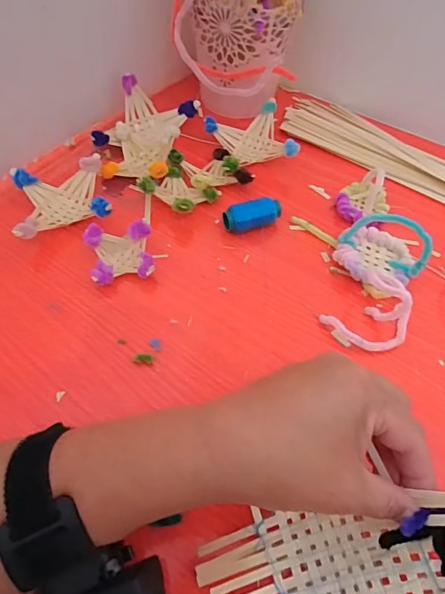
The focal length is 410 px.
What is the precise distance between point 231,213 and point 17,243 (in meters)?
0.21

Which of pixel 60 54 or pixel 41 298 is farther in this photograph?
pixel 60 54

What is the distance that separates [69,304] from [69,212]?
108 mm

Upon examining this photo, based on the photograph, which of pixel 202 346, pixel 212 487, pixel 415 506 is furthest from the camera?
pixel 202 346

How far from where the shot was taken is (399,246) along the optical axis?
38.5cm

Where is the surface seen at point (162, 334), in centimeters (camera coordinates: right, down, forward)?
(-4.8, 3.0, 33.2)

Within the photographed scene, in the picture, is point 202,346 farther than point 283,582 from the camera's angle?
Yes

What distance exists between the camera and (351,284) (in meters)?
0.37

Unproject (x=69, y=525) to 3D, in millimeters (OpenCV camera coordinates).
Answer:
(-68, 102, 184)

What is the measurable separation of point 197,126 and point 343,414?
393mm

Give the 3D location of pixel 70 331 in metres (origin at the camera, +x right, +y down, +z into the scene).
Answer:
(-0.123, 0.028, 0.333)

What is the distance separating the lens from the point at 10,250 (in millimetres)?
386

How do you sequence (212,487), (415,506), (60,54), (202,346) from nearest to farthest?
(212,487)
(415,506)
(202,346)
(60,54)

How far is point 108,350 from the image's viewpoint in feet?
1.06

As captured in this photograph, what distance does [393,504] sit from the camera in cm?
20.7

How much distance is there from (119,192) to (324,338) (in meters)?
0.25

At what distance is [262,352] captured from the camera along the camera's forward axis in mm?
330

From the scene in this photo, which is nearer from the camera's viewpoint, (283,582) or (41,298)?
(283,582)

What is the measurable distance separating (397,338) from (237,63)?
0.34m

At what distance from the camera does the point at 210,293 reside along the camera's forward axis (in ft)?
1.17

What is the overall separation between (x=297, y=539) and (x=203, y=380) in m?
0.12

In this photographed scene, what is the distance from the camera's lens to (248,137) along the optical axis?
1.549 ft

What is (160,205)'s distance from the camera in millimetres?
420
